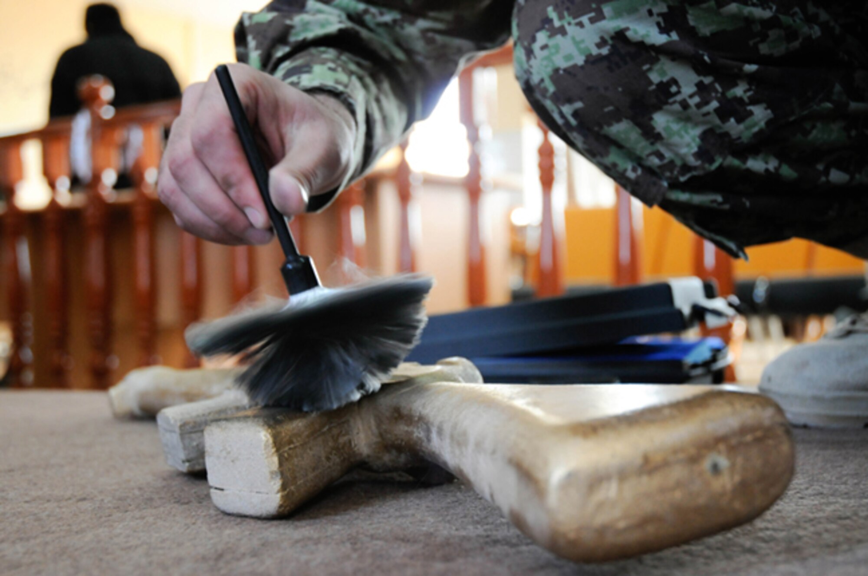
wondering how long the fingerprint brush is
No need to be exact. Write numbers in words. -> Twenty centimetres.
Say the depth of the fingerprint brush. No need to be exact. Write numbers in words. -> Fifty-nine centimetres.
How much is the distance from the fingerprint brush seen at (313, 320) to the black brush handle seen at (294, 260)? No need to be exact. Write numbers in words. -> Five centimetres.
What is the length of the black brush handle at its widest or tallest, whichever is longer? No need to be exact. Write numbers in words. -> Fourteen centimetres.
